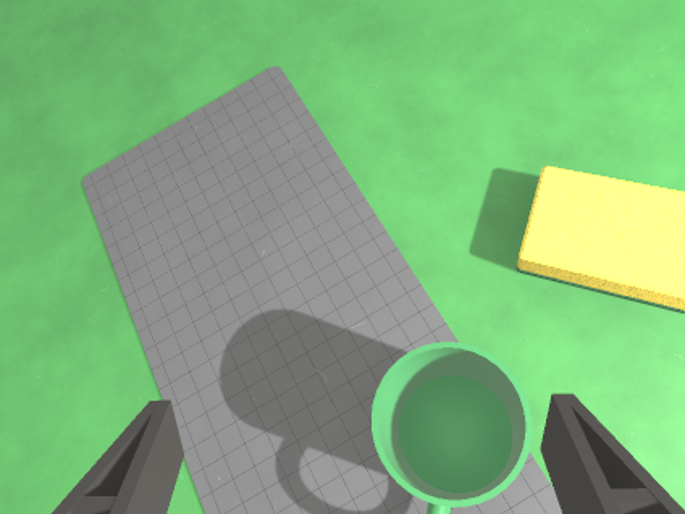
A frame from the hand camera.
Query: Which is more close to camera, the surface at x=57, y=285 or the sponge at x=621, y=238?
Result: the sponge at x=621, y=238
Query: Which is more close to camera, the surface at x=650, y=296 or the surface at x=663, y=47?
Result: the surface at x=650, y=296
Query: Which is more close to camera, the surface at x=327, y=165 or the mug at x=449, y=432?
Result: the mug at x=449, y=432
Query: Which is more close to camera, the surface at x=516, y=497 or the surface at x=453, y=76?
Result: the surface at x=516, y=497
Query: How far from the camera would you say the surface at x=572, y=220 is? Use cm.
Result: around 36.7 cm
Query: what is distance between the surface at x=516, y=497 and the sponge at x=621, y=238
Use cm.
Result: around 17.4 cm
